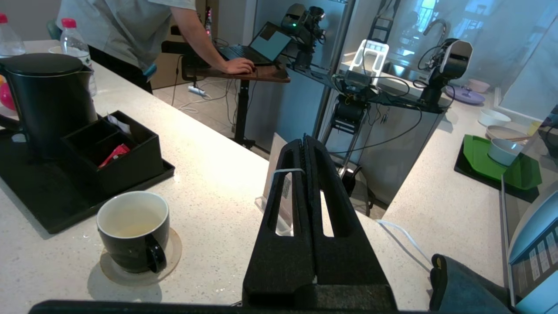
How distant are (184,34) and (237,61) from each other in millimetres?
271

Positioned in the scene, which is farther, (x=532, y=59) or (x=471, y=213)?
(x=532, y=59)

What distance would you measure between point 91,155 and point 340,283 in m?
0.600

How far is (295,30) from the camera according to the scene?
46.90 inches

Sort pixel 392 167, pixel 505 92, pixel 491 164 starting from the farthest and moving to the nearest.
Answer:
1. pixel 392 167
2. pixel 505 92
3. pixel 491 164

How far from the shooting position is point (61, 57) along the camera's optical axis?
0.572m

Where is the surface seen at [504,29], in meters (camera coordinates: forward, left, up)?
(1.585, -1.295, 0.740)

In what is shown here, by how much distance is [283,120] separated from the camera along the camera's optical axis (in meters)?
1.957

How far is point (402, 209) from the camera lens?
64.2cm

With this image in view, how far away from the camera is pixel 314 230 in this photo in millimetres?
82

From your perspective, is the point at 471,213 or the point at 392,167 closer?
the point at 471,213

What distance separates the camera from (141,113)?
2.642ft

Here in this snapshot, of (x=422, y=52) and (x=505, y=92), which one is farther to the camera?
(x=422, y=52)

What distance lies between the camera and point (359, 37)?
5.552ft

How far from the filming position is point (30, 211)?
0.472 metres

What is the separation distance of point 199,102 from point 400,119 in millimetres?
1915

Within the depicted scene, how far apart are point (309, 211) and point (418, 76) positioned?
6.292 feet

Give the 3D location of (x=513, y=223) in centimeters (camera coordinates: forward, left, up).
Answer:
(58.5, -49.7, -13.9)

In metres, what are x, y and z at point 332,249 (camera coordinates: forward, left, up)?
(0.076, -0.015, -0.025)

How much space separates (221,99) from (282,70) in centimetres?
146.6

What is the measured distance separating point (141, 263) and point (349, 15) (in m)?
1.577

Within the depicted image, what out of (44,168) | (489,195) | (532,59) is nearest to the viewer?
(44,168)

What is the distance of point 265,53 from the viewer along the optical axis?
1.592 m
